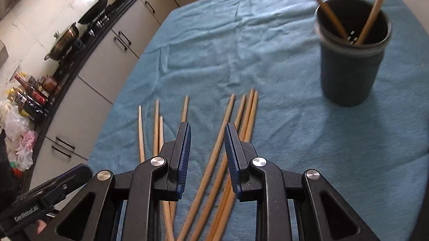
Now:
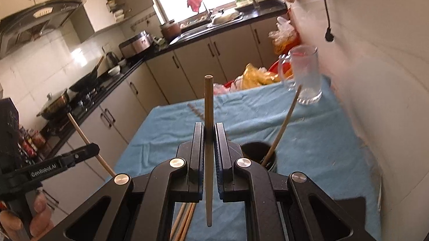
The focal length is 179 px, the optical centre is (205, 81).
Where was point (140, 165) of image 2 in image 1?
[157, 74]
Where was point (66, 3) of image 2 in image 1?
out of view
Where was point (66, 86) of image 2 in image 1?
[74, 20]
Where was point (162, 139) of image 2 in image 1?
[185, 37]
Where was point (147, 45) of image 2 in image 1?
out of view
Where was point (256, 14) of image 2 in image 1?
out of view
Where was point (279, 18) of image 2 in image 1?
out of view
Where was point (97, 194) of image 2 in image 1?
on the gripper
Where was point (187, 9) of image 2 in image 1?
out of view
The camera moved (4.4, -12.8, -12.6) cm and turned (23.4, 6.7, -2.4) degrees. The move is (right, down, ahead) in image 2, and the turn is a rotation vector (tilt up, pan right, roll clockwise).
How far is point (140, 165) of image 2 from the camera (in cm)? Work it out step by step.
Same point in image 1: (157, 74)
Lens distortion: too large to triangulate
Depth by eye ~ 47.7 cm
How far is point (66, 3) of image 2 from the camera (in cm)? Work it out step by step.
Same point in image 1: out of view, so can't triangulate
Depth by eye ~ 99.5 cm
